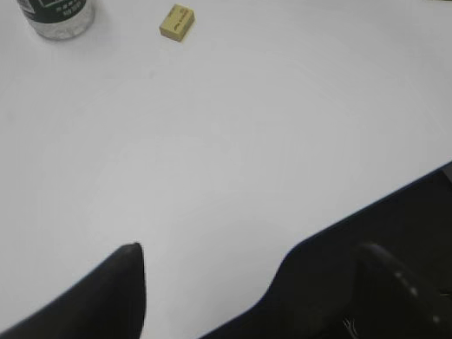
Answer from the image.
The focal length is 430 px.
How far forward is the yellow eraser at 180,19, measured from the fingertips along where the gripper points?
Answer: Roughly 326 mm
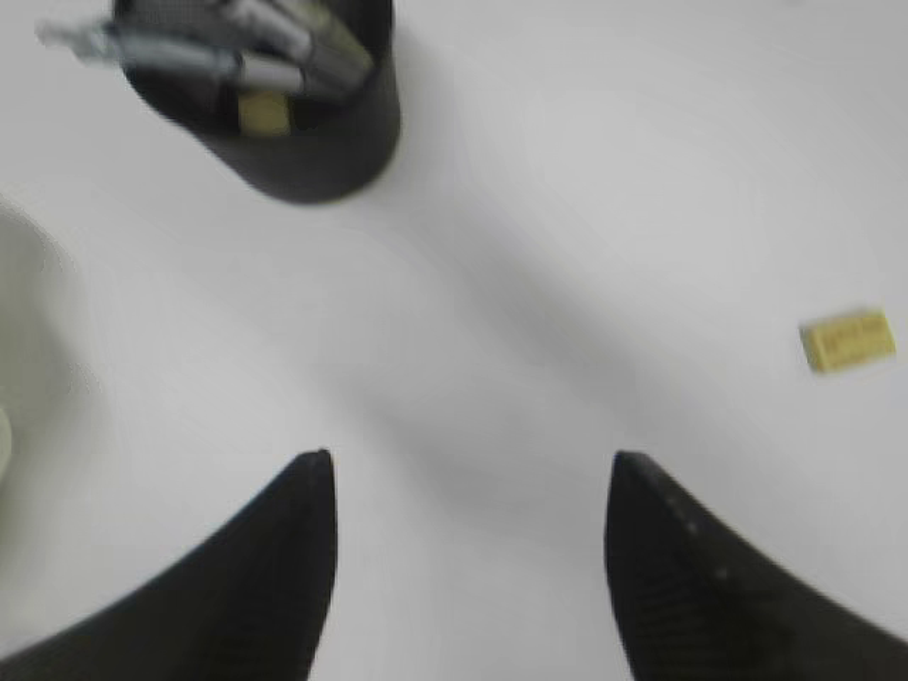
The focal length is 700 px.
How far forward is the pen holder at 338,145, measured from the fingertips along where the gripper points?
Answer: Roughly 145 mm
